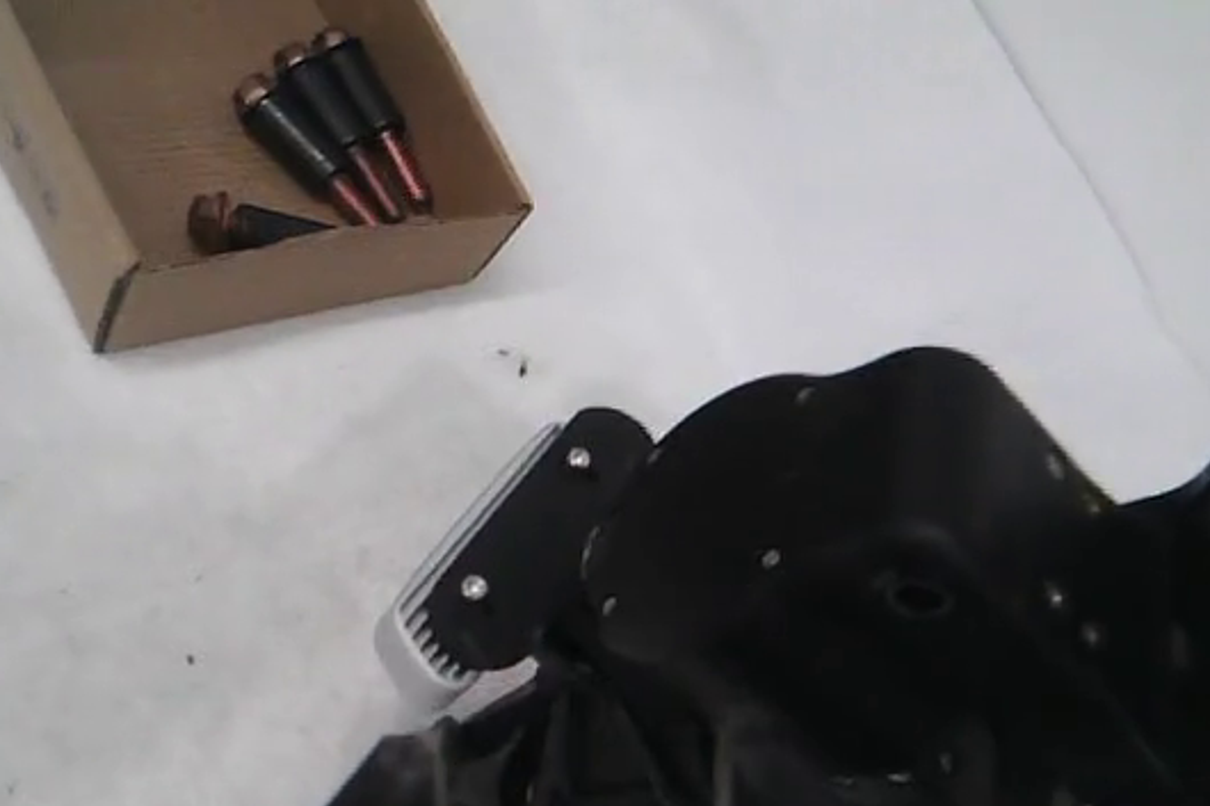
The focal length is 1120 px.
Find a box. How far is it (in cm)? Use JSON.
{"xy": [101, 97], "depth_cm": 38.1}
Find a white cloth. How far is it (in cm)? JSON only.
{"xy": [827, 183], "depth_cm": 56.5}
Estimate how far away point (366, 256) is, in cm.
36.7
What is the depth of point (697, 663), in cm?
17.7
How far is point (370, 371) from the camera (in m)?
0.39
